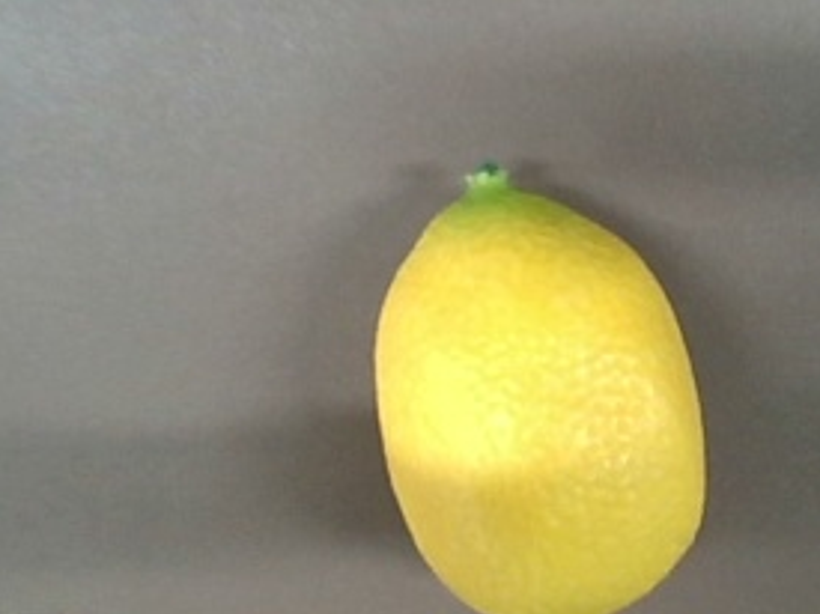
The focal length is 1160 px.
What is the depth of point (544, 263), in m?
0.21
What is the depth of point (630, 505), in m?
0.21
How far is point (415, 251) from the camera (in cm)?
22.9
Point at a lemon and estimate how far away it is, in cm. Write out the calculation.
Pixel: (538, 400)
Edge pixels: (384, 432), (689, 365)
Size in pixels = √((689 - 384)² + (432 - 365)²) = 312 px
Actual size ≈ 5.8 cm
Distance from the camera = focal length × actual size / size in pixels = 1160 × 5.8 / 312 = 21.6 cm
